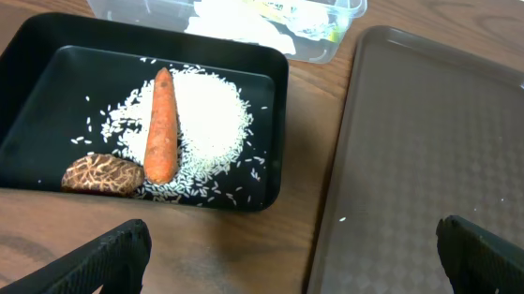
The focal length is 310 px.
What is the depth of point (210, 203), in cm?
29.0
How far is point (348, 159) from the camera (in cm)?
34.1
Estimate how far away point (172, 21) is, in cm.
35.0
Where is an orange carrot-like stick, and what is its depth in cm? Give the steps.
Location: (162, 140)
Endpoints: (150, 125), (176, 125)
Span in pixels = 176 - 150 = 26 px
Real span ≈ 2.4 cm
Distance from the camera = focal length * real span / span in pixels = 310 * 2.4 / 26 = 28.6 cm
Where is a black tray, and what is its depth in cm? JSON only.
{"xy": [70, 58], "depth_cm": 33.6}
